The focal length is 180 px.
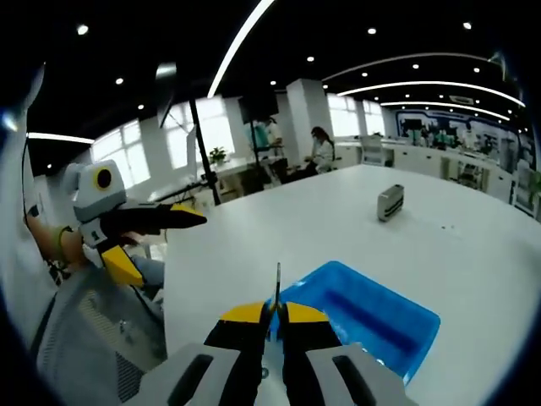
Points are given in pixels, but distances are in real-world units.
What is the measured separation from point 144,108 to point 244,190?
10.315 feet

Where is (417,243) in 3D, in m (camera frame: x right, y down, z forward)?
(0.296, 0.057, 0.275)

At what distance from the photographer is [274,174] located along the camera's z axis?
7.951 feet

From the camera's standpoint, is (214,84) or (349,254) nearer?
(349,254)

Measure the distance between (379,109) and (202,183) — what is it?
7179 mm

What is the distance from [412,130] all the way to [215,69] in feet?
16.194

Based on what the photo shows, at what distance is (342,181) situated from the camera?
740 millimetres

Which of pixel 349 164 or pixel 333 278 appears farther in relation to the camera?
pixel 349 164

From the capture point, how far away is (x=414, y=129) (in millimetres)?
3215

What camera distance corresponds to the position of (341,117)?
4.428 meters

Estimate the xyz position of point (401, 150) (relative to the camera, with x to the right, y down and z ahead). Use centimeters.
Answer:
(181.5, -92.2, 190.7)

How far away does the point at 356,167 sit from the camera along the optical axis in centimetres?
95.3

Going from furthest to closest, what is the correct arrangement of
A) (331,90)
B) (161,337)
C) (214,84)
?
(331,90) > (214,84) > (161,337)

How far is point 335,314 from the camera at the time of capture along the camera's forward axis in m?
0.195

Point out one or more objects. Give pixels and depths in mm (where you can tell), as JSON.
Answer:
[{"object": "tweezers", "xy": [276, 293]}, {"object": "container", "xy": [372, 321], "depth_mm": 165}]

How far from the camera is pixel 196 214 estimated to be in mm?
195

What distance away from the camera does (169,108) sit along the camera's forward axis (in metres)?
0.598

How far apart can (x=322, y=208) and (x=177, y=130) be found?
162.42 inches
